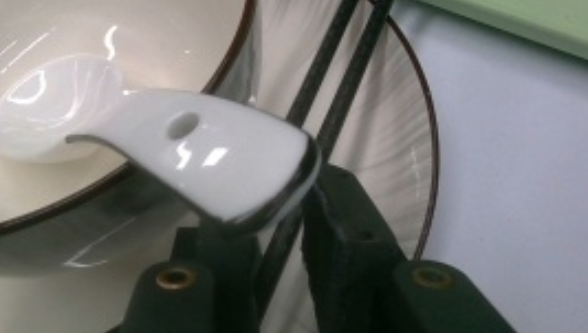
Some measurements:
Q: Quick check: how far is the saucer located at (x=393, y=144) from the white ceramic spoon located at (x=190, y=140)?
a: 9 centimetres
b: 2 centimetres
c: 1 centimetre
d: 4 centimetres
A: a: 9 centimetres
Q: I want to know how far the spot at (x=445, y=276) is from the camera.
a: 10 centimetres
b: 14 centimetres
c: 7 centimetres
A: c: 7 centimetres
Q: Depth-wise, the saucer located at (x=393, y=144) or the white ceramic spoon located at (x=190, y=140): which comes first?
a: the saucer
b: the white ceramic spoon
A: b: the white ceramic spoon
